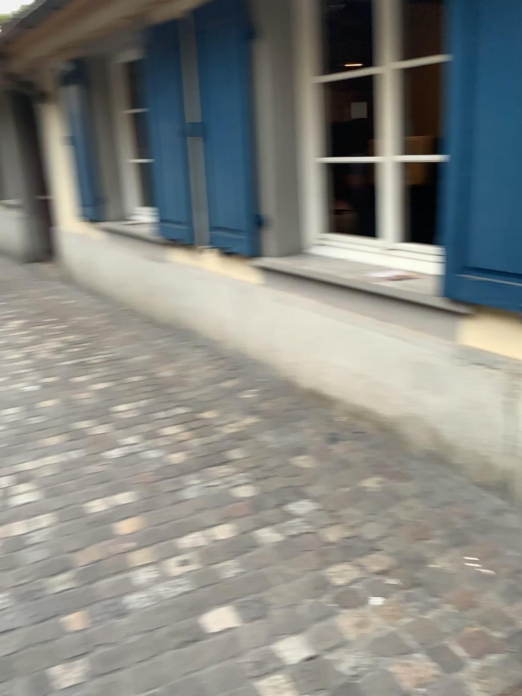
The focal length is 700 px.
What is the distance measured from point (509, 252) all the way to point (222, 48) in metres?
2.08

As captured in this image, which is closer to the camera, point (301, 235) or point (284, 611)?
point (284, 611)

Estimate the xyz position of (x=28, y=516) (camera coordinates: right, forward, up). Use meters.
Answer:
(-0.86, 2.60, -0.62)

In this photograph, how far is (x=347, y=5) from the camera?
123 inches

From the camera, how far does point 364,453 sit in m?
2.87

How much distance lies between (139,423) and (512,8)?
7.52ft

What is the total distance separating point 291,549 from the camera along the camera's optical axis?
90.5 inches

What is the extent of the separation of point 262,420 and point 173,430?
1.35 ft

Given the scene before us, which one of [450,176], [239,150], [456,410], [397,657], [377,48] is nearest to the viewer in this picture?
[397,657]

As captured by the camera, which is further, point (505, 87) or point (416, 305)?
point (416, 305)

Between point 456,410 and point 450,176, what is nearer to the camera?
point 450,176

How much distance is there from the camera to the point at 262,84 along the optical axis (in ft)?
11.0

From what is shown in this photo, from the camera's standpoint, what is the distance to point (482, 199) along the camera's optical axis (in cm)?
223

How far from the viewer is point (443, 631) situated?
1.90 metres

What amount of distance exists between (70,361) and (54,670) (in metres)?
2.72

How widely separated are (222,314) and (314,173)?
1.01m

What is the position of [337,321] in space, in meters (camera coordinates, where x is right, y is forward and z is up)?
(0.34, 3.08, 0.12)

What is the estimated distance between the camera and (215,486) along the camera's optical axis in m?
2.72

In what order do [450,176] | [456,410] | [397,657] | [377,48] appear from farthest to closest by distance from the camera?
[377,48], [456,410], [450,176], [397,657]

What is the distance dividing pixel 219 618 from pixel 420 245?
1740 millimetres

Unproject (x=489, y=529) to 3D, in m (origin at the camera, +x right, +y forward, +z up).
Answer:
(0.75, 2.32, -0.60)

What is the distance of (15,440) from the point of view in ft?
10.7

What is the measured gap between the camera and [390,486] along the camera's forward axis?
103 inches
